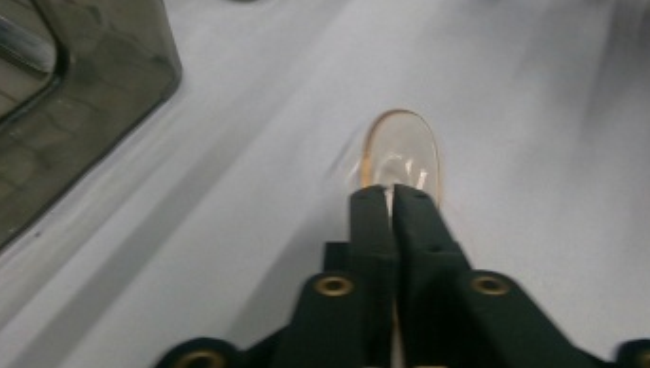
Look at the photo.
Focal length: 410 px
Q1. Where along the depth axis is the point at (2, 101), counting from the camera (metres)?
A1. 0.132 m

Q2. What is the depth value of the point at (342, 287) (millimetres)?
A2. 66 mm

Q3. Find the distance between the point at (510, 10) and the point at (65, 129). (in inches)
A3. 6.9 in

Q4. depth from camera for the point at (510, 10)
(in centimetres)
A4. 17.8 cm

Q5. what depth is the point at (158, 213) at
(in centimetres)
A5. 11.8 cm

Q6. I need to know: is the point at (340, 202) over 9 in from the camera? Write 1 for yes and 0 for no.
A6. 0

